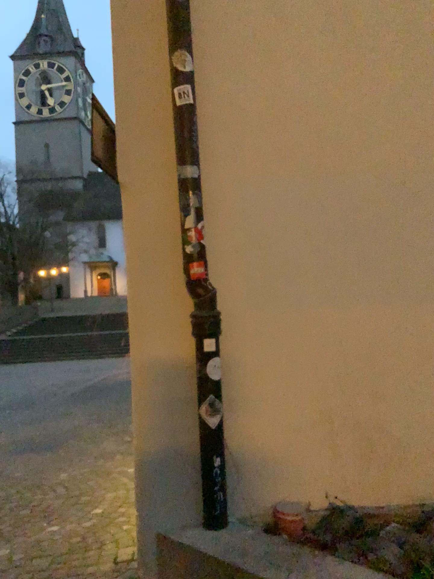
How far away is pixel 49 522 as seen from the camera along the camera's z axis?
373 centimetres

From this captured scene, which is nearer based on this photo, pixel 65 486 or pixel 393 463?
pixel 393 463

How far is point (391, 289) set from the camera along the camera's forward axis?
6.84 ft

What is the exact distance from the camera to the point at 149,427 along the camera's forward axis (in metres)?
2.02

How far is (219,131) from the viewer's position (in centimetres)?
208

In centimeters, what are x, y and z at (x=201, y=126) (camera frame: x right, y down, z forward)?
(-6, -67, 206)

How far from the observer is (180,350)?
6.68 feet

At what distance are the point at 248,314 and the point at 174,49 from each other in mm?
1146

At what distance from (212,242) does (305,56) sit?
0.90 metres

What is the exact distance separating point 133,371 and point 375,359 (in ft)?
3.39

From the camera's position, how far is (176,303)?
79.7 inches

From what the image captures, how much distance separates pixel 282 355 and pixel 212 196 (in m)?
0.74

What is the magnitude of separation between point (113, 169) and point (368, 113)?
1.13 meters

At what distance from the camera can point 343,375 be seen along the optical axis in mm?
2066

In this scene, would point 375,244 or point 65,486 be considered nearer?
point 375,244

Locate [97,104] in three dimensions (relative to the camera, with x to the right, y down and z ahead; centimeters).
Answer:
(-51, -77, 207)

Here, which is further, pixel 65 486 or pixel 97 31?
pixel 65 486

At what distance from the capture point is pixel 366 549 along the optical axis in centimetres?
174

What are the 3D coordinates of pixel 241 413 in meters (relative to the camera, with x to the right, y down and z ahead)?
(0.11, 0.55, 2.06)

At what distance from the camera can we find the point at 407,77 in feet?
6.89

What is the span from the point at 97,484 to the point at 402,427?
10.8 ft
